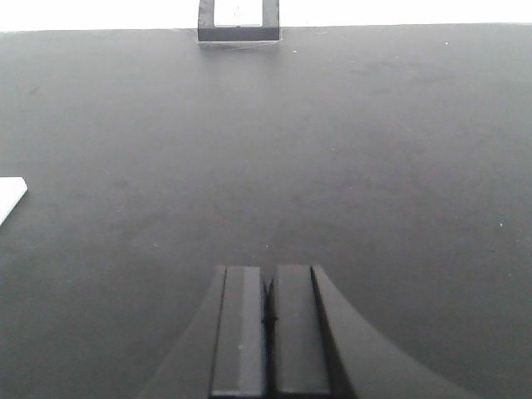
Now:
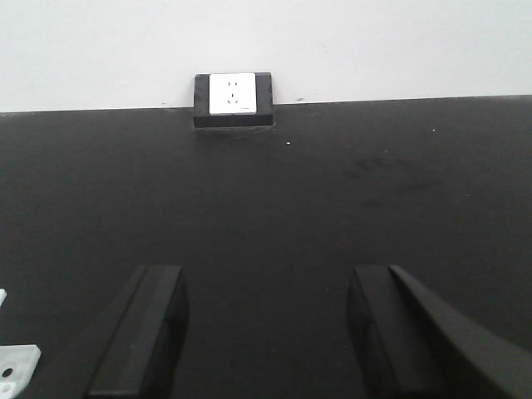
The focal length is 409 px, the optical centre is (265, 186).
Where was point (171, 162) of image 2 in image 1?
[173, 64]
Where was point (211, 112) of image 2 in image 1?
[216, 24]
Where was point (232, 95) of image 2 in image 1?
[237, 7]
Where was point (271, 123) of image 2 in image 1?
[277, 38]
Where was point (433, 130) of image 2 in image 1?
[446, 44]
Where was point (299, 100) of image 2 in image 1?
[306, 24]
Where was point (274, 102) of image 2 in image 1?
[281, 22]
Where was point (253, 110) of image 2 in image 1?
[260, 23]
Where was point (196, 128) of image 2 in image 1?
[200, 41]
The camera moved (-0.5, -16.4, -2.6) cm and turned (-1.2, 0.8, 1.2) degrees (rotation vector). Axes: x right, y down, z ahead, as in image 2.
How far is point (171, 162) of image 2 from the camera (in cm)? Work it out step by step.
Same point in image 1: (173, 64)
Lens distortion: small
With the camera's turn undone = (173, 64) rotated by (1.2, -0.8, -1.2) degrees = (164, 56)
Shift in y = 56 − 162 = -106 px
Pixels from centre = 56 − 186 = -130 px
Depth = (focal length × move down − pixels from centre × move ahead) ÷ shift = (409 × (-16.4) − (-130) × (-2.6)) ÷ (-106) = (-6707.6 − 338) ÷ (-106) = -7045.6 ÷ (-106) = 66.5 cm
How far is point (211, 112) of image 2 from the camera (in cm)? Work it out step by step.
Same point in image 1: (216, 24)
Lens distortion: small
With the camera's turn undone = (216, 24) rotated by (1.2, -0.8, -1.2) degrees = (206, 15)
Shift in y = 15 − 112 = -97 px
Pixels from centre = 15 − 186 = -171 px
Depth = (focal length × move down − pixels from centre × move ahead) ÷ shift = (409 × (-16.4) − (-171) × (-2.6)) ÷ (-97) = (-6707.6 − 444.6) ÷ (-97) = -7152.2 ÷ (-97) = 73.7 cm
